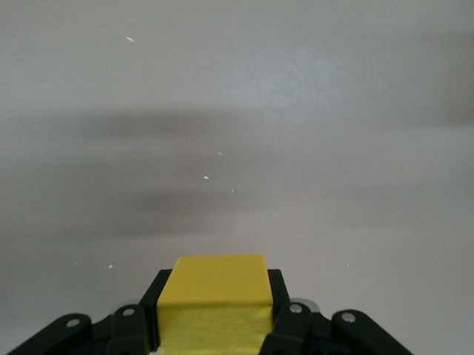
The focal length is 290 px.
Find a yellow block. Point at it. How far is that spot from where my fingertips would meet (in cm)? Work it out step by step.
Where the fingertips would meet: at (219, 282), depth ≈ 16.4 cm
Yellow block: at (215, 305), depth ≈ 12.2 cm
Ahead = object depth - fingertip depth = 12.2 - 16.4 = -4.2 cm
Right of the fingertips ≈ 0.1 cm
Down from the fingertips ≈ -0.6 cm
Total distance = √(ahead² + right² + down²) = √((-4.2)² + 0.1² + (-0.6)²) = 4.2 cm
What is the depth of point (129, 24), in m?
0.30
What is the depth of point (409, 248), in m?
0.39
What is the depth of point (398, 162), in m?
0.35
